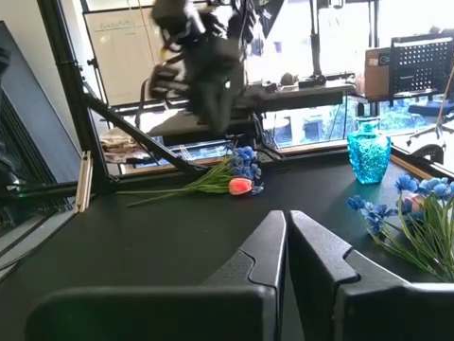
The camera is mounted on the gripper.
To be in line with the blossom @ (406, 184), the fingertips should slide 20.0cm to the right.
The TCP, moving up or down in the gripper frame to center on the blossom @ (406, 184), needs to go 11.7cm down.
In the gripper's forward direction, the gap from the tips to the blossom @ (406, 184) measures 31.2cm.
